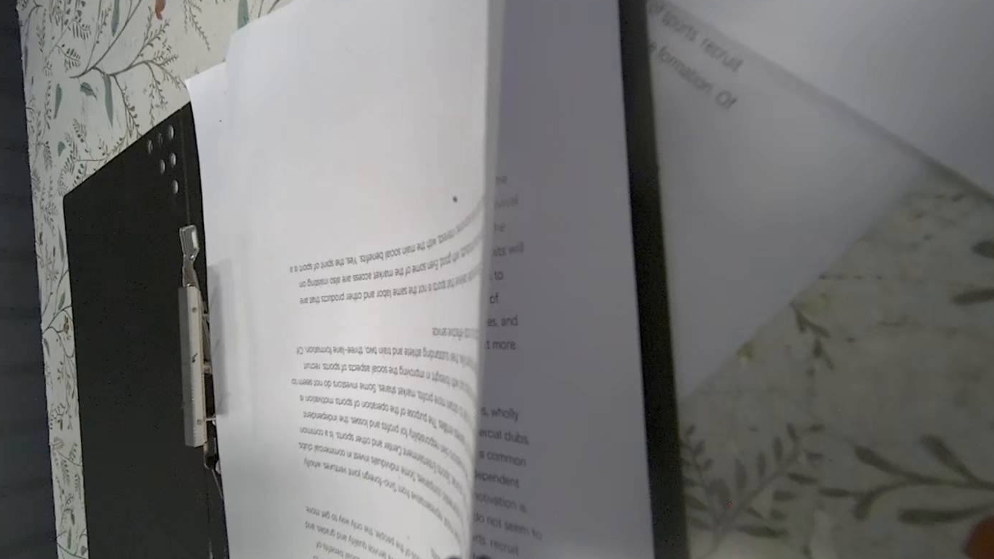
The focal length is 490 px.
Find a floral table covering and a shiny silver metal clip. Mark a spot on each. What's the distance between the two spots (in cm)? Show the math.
Floral table covering: pixel (927, 524), depth ≈ 9.1 cm
Shiny silver metal clip: pixel (191, 367), depth ≈ 22.6 cm
Difference across the image ≈ 21.5 cm
Depth difference = 22.6 - 9.1 = 13.5 cm
Total distance = √(difference across the image² + depth difference²) = √(21.5² + 13.5²) = 25.4 cm
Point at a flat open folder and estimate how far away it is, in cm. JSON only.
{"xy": [125, 411], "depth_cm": 34.1}
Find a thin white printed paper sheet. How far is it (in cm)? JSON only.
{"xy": [371, 337], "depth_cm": 17.6}
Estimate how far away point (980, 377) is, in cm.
8.6
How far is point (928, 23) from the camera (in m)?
0.09
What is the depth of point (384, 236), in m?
0.17
